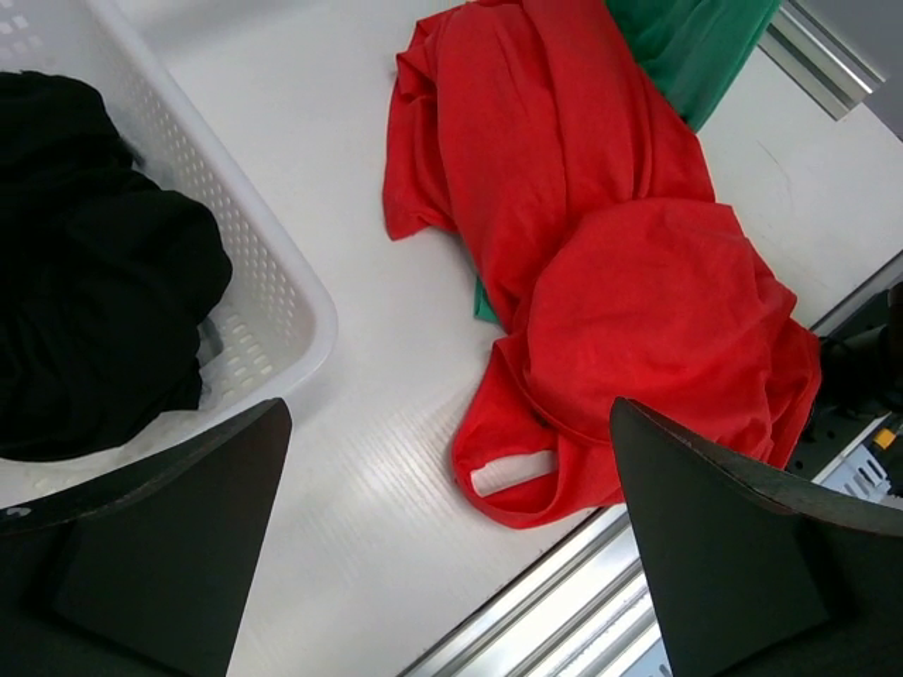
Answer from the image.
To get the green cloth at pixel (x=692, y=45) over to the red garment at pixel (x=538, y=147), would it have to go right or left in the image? left
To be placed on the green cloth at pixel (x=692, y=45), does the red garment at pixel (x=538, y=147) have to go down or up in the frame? up
